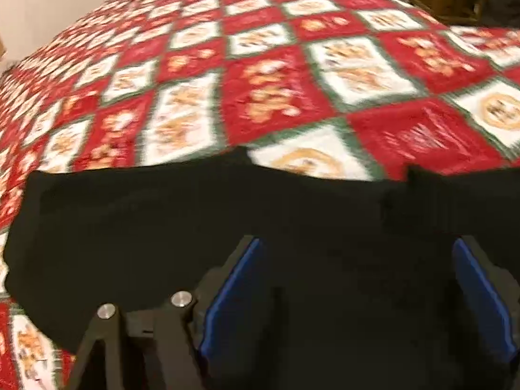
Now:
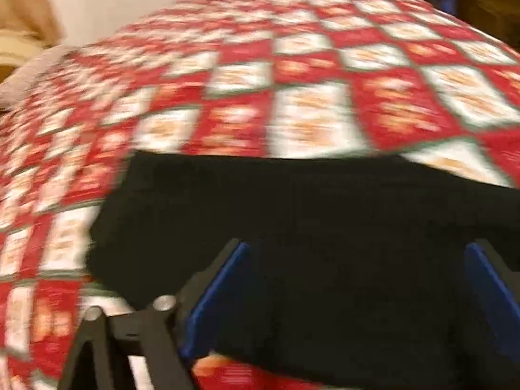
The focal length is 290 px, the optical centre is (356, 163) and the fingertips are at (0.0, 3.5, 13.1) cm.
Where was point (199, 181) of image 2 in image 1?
[79, 198]
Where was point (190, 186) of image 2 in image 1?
[74, 205]
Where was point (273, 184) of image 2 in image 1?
[122, 196]
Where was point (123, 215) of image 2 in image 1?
[33, 238]
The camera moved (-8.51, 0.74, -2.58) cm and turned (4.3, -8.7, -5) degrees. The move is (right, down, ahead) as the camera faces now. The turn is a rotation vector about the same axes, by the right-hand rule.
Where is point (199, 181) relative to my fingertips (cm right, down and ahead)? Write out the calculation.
In image 1: (79, 198)
Lens distortion: too large to triangulate
Estimated depth ≈ 20.6 cm
Right of the camera ≈ -12.4 cm
Down from the camera ≈ 1.4 cm
Offset = (right, down, depth) - fingertips = (-12.4, 1.4, 20.6) - (0.0, 3.5, 13.1) = (-12.4, -2.1, 7.5) cm
Would the fingertips close on that exact spot? no
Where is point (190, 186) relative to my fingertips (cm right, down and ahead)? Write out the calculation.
In image 1: (74, 205)
Lens distortion: too large to triangulate
Estimated depth ≈ 20.3 cm
Right of the camera ≈ -13.2 cm
Down from the camera ≈ 1.9 cm
Offset = (right, down, depth) - fingertips = (-13.2, 1.9, 20.3) - (0.0, 3.5, 13.1) = (-13.2, -1.6, 7.2) cm
Would the fingertips close on that exact spot? no
